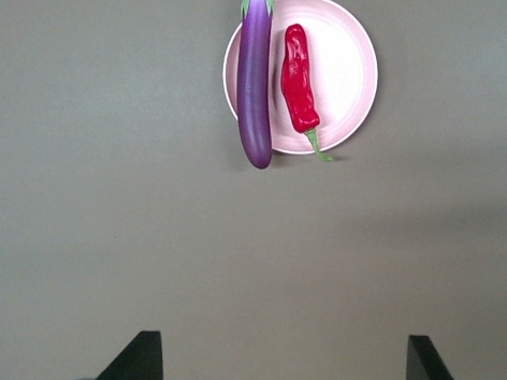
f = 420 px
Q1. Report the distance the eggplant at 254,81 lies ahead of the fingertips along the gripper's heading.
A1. 35.3 centimetres along the approach axis.

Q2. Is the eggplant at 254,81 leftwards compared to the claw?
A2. Yes.

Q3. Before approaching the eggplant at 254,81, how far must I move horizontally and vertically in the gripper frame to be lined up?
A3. Move the gripper 6.0 centimetres to the left and 17.8 centimetres up.

